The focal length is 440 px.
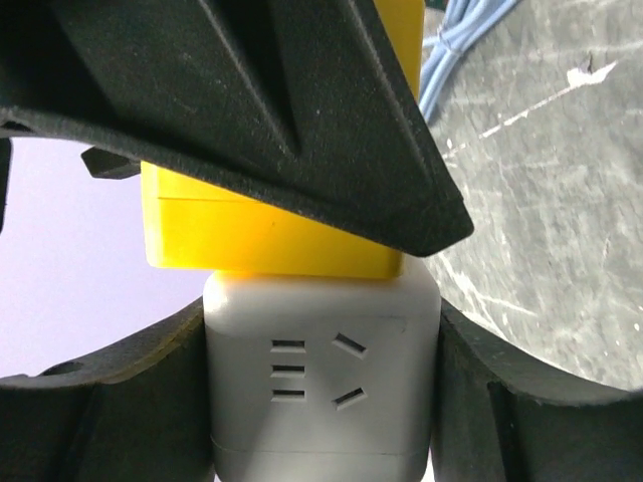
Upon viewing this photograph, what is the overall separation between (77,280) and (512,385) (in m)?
0.702

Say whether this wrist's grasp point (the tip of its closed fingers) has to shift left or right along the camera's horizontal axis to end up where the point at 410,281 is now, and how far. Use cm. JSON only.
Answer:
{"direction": "right", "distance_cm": 1.7}

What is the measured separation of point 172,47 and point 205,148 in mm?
18

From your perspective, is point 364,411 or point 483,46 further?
point 483,46

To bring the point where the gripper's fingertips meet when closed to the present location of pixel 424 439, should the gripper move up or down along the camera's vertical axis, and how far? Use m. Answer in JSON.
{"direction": "down", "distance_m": 0.031}

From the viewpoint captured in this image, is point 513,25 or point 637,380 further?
point 513,25

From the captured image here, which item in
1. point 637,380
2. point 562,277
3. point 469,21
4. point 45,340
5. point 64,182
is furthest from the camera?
point 64,182

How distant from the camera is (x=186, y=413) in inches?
3.97

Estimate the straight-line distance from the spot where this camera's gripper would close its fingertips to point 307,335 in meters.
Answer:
0.050

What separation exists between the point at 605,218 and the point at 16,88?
277 millimetres

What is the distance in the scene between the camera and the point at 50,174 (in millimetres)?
663

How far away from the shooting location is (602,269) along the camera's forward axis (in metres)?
0.247

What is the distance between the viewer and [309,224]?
9.3 cm

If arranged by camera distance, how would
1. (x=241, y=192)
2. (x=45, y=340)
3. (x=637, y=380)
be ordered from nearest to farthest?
(x=241, y=192), (x=637, y=380), (x=45, y=340)

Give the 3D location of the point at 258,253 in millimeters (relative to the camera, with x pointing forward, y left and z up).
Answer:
(96, 13, -3)

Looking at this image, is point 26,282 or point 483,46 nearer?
point 483,46

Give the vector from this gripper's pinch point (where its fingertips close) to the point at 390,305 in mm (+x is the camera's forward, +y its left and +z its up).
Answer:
(-53, -12, 4)

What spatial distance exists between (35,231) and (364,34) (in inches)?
27.78

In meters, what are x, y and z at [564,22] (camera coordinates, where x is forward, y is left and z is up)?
(0.267, -0.155, 0.140)

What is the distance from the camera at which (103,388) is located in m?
0.067

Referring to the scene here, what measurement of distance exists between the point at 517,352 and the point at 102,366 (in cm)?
8.1

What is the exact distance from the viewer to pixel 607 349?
0.245m

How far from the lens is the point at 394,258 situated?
9.6cm

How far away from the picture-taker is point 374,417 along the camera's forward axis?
103 mm

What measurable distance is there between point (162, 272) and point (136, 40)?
66.6cm

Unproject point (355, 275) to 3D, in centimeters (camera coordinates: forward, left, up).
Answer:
(9.6, -0.8, -0.8)

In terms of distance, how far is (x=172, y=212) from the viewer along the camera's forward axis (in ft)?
0.309
